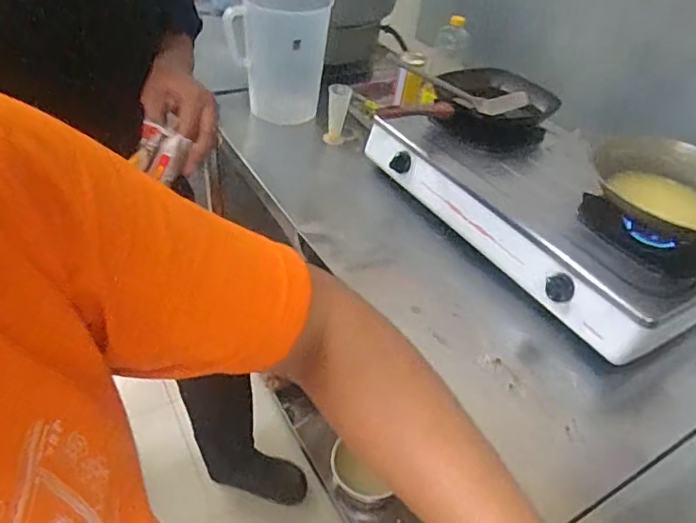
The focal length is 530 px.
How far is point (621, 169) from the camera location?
104.3 cm

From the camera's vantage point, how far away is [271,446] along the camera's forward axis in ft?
4.752

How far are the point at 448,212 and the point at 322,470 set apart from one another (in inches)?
31.47

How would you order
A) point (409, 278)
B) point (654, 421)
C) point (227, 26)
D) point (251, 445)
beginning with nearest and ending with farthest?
1. point (654, 421)
2. point (409, 278)
3. point (227, 26)
4. point (251, 445)

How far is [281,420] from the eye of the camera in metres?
1.459

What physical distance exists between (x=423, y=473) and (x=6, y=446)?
0.221 metres

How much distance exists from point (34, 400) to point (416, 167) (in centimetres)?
89.3

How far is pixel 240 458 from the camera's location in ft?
4.740

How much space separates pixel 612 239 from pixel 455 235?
0.867 feet

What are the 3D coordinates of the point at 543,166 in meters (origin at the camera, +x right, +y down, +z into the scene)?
(0.371, -0.180, 1.012)

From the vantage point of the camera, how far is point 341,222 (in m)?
1.149

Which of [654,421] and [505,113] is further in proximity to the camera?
[505,113]

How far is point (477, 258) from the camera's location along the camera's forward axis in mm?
962

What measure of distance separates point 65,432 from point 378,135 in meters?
0.957

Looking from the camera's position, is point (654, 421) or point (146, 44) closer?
point (146, 44)

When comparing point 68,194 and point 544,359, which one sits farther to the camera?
point 544,359

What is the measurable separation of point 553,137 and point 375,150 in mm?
359

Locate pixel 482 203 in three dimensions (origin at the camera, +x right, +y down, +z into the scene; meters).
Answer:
(0.236, -0.102, 0.935)

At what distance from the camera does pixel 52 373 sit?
0.762 ft

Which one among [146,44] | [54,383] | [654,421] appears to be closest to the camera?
[54,383]

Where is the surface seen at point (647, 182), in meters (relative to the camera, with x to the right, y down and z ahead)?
(0.575, -0.151, 1.024)

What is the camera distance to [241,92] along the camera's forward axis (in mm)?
1283

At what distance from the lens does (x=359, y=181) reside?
3.852 ft
